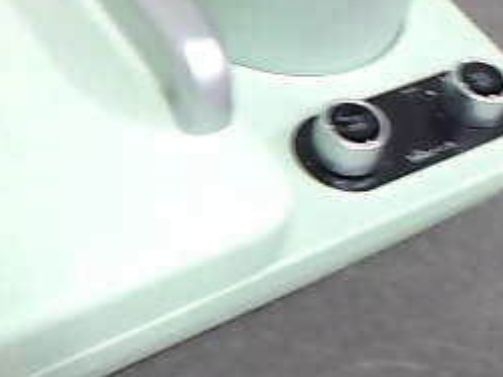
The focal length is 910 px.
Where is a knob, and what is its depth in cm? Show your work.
Location: (349, 132)
Edges: (312, 139), (387, 139)
Apparent size = 387 - 312 = 75 px
Real size ≈ 3.4 cm
Depth = focal length × real size / apparent size = 910 × 3.4 / 75 = 41.3 cm
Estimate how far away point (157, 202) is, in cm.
34.7
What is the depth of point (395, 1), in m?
0.452
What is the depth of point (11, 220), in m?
0.327
